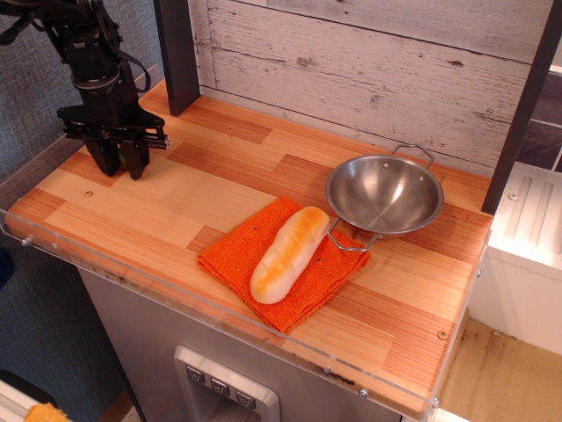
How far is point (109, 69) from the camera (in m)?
0.444
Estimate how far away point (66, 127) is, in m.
0.503
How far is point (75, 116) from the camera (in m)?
0.485
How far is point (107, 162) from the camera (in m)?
0.517
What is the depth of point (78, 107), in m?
0.493
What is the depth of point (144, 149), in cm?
50.1
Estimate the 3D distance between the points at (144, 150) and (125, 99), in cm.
5.8
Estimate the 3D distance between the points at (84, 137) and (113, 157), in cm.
4.3
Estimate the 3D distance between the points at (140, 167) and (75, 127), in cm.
7.1
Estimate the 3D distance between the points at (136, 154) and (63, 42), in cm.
11.3
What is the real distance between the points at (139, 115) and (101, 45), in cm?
7.4
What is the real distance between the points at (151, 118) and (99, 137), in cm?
5.7
